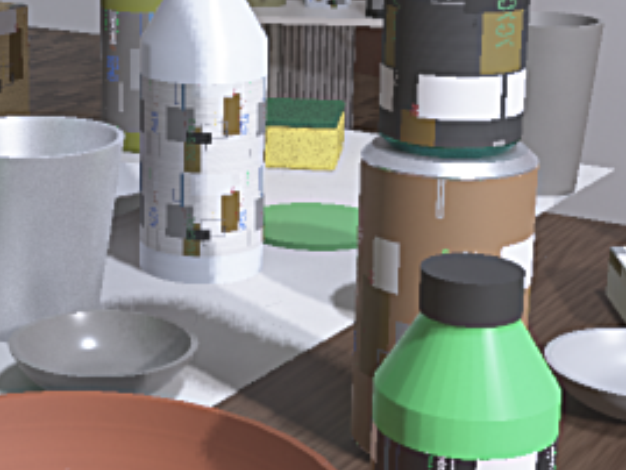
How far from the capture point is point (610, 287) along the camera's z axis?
78.9 cm

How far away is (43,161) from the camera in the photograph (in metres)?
0.663

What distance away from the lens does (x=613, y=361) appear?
0.687 m

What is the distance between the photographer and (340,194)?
3.199ft

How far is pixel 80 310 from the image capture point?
2.318ft
